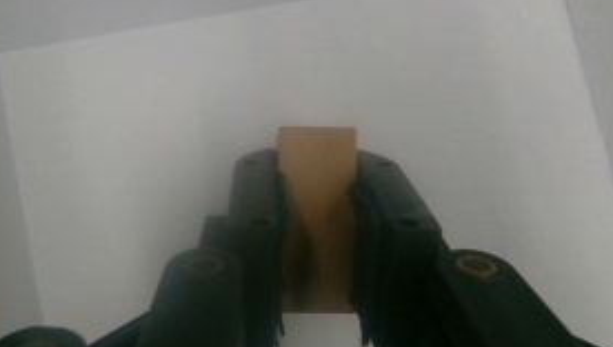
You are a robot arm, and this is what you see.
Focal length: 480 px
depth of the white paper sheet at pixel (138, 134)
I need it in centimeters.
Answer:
about 11.6 centimeters
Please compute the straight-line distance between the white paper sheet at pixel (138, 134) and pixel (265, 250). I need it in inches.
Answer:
about 2.3 inches
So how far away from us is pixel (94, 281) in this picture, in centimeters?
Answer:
about 11.0 centimeters
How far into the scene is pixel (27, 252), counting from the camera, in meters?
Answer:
about 0.109 meters
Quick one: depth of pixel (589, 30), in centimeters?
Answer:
about 13.8 centimeters
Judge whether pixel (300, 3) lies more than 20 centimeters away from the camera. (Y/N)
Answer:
N
